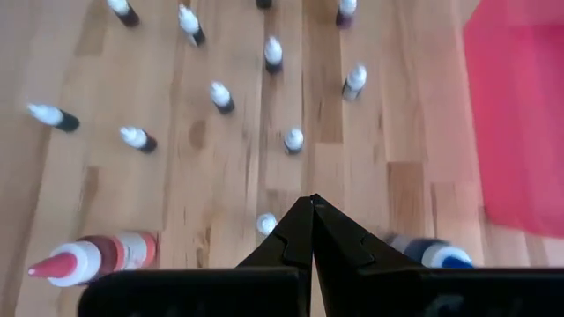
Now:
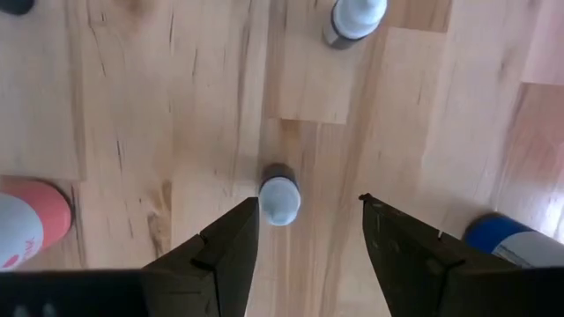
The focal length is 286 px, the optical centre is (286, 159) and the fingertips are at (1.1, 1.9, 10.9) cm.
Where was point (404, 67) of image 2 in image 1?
[325, 160]
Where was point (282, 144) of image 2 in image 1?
[269, 203]
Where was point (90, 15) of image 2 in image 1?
[179, 151]
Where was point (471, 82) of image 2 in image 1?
[360, 164]
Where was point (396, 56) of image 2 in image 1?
[320, 155]
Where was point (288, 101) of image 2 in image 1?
[270, 181]
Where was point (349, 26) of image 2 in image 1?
[291, 145]
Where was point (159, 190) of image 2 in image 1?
[203, 233]
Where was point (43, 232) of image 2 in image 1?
[146, 256]
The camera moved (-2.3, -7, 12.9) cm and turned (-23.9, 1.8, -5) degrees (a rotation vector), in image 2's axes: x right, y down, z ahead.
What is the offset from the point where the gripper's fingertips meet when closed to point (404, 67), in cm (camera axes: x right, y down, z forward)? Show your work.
Match in image 1: (325, 160)
Lens distortion: small
With the camera's turn undone = (325, 160) rotated by (23.9, -1.8, 5) degrees = (324, 37)
Shift in x = 324 - 404 = -80 px
Pixels from centre = 324 - 286 = 38 px
Depth = (focal length × move right - pixels from centre × move ahead) / shift = (286 × (-2.3) - 38 × 12.9) / (-80) = (-657.8 - 490.2) / (-80) = -1148 / (-80) = 14.3 cm
Right of the camera = (x - centre x) × depth / focal length = (404 - 286) × 14.3 / 286 = 5.9 cm
Down from the camera = (y - centre y) × depth / focal length = (67 - 159) × 14.3 / 286 = -4.6 cm
Offset = (right, down, depth) - fingertips = (5.9, -4.6, 14.3) - (1.1, 1.9, 10.9) = (4.8, -6.5, 3.4) cm
If I closed now, would that point be between the fingertips? no
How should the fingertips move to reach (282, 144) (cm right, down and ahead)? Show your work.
Match in image 1: (269, 203)
Lens distortion: small
With the camera's turn undone = (269, 203) rotated by (23.9, -1.8, 5) degrees = (261, 79)
Shift in y = 79 - 144 = -65 px
Pixels from centre = 79 - 159 = -80 px
Depth = (focal length × move down - pixels from centre × move ahead) / shift = (286 × (-7) - (-80) × 12.9) / (-65) = (-2002 - (-1032)) / (-65) = -970 / (-65) = 14.9 cm
Right of the camera = (x - centre x) × depth / focal length = (282 - 286) × 14.9 / 286 = -0.2 cm
Down from the camera = (y - centre y) × depth / focal length = (144 - 159) × 14.9 / 286 = -0.8 cm
Offset = (right, down, depth) - fingertips = (-0.2, -0.8, 14.9) - (1.1, 1.9, 10.9) = (-1.3, -2.7, 4.0) cm
If I closed now, would that point be between the fingertips? no
